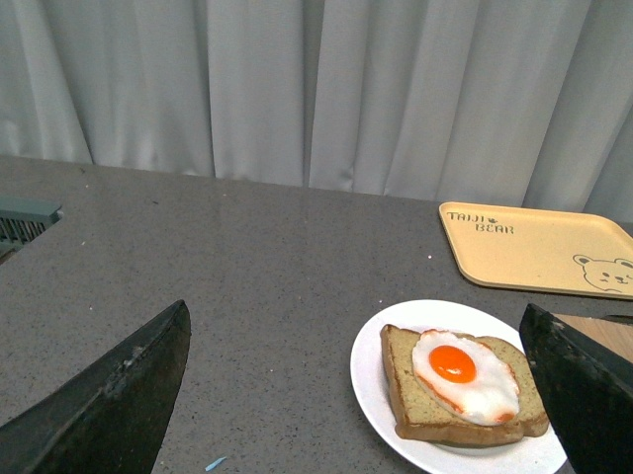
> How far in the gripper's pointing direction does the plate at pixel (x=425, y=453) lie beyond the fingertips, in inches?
4.2 in
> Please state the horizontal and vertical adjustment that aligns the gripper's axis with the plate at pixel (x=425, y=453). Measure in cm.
right 7.7 cm; down 23.3 cm
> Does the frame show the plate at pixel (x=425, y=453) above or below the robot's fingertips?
below
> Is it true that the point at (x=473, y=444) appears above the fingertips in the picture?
no
